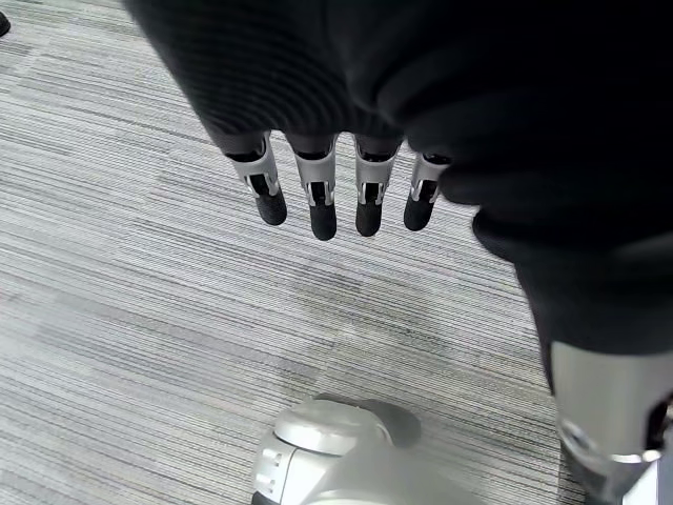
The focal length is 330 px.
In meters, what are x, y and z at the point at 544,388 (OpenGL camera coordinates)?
(0.284, -0.166, -0.468)

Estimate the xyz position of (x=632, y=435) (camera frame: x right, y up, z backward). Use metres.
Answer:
(0.076, -0.043, -0.086)

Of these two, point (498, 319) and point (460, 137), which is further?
point (498, 319)

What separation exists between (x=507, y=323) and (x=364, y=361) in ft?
0.730

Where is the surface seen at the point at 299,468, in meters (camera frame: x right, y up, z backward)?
(-0.034, -0.151, -0.253)

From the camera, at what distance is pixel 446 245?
1.760 ft

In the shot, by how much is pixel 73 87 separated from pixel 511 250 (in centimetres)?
88.3

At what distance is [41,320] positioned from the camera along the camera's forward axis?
0.512 m

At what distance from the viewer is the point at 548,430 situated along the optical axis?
45.3 centimetres

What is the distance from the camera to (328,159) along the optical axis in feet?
0.466

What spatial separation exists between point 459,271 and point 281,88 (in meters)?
0.493

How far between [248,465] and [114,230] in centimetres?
43.2

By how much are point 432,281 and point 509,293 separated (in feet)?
0.386

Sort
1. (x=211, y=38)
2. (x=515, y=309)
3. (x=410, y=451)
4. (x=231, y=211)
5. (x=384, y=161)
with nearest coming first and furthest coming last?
(x=211, y=38) < (x=384, y=161) < (x=410, y=451) < (x=515, y=309) < (x=231, y=211)

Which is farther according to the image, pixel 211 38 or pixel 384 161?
pixel 384 161

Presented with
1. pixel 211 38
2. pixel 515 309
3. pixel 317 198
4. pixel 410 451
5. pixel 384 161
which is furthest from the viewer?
pixel 515 309

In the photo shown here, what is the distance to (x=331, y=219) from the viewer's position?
7.43 inches

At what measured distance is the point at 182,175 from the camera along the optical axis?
22.99 inches

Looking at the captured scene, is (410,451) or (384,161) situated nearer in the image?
(384,161)

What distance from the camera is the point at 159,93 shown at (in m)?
0.636

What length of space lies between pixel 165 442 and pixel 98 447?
0.313ft

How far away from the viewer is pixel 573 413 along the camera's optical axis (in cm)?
8.9

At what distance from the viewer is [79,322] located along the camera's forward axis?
511 millimetres
